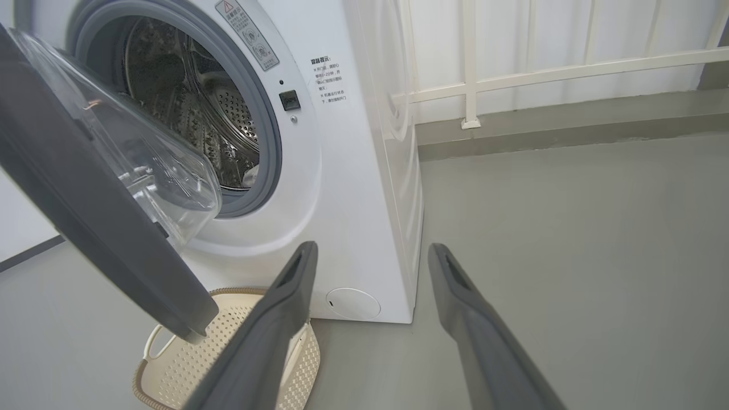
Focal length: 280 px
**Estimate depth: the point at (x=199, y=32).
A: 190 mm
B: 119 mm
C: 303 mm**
C

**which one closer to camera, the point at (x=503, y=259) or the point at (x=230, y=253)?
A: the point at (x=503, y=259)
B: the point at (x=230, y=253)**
B

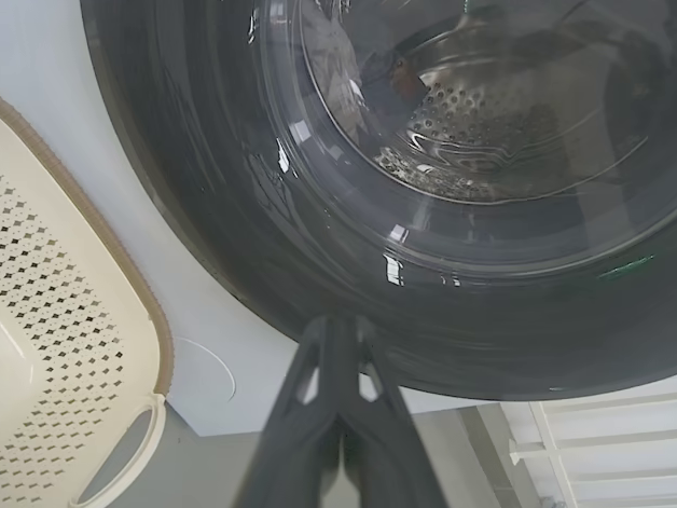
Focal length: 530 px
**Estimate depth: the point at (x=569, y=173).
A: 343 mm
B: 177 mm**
A

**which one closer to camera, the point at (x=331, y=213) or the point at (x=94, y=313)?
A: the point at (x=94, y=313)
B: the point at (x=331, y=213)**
B

